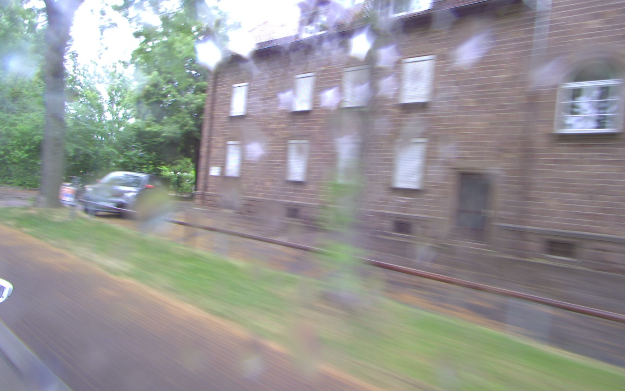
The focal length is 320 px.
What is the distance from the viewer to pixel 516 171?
10.8 m

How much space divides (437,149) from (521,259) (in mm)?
4565

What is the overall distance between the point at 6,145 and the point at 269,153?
13902 mm

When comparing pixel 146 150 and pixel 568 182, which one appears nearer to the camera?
pixel 568 182

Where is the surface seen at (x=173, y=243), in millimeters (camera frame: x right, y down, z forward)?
(-3216, 858, 7379)

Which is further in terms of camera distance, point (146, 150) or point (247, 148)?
point (146, 150)

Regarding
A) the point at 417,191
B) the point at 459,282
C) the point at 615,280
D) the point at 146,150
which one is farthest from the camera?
the point at 146,150

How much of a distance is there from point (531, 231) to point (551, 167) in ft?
6.75

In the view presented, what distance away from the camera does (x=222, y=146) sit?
1833 centimetres

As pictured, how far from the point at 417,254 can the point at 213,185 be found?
13.0 m

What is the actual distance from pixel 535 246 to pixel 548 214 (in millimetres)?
1051

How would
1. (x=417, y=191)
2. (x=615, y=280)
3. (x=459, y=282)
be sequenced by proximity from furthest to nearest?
(x=417, y=191), (x=615, y=280), (x=459, y=282)

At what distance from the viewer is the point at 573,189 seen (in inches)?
392

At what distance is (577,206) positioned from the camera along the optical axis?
390 inches

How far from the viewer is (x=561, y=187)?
10.1 metres

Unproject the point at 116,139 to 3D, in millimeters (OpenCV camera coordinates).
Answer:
(-13563, -4275, 22015)

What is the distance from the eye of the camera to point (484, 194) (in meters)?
11.4

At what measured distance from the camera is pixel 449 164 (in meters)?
11.9

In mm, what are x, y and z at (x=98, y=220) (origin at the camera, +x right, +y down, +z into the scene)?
(-6243, 436, 9303)

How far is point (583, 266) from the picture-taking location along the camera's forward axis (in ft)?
31.9

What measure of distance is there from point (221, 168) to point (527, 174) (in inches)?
572

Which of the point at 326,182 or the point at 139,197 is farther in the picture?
the point at 326,182

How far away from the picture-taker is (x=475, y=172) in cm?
1143
